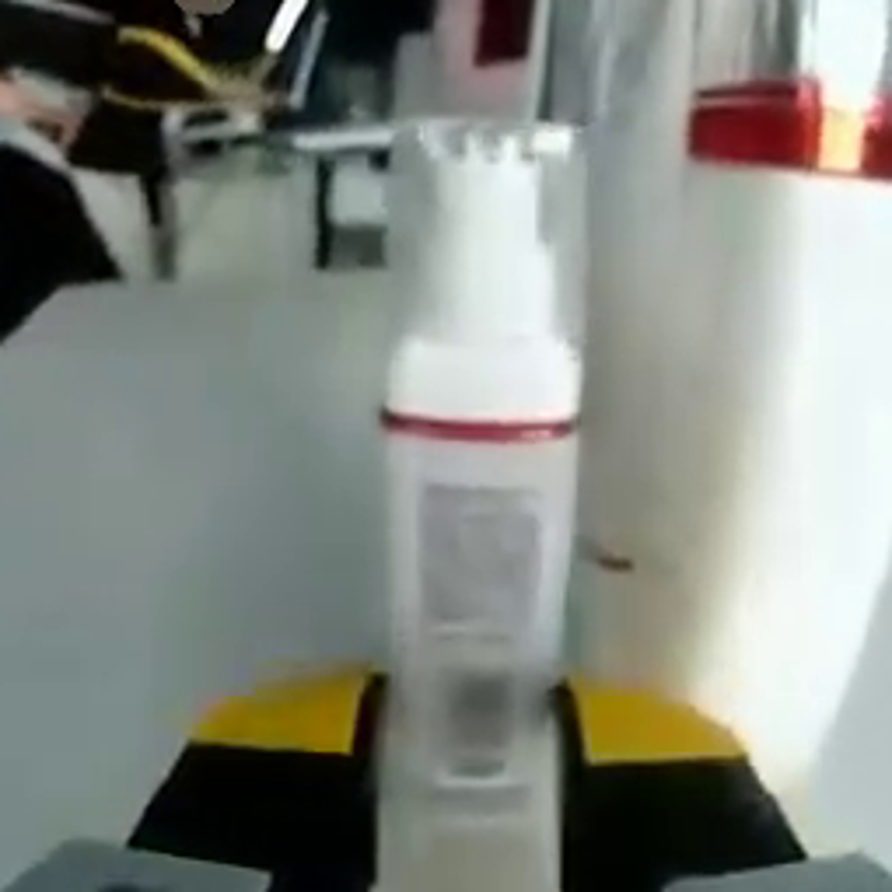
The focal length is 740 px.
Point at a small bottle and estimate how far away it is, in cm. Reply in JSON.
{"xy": [480, 393], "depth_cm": 9.5}
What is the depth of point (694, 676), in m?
0.11
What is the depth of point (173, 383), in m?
0.35
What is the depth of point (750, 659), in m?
0.11
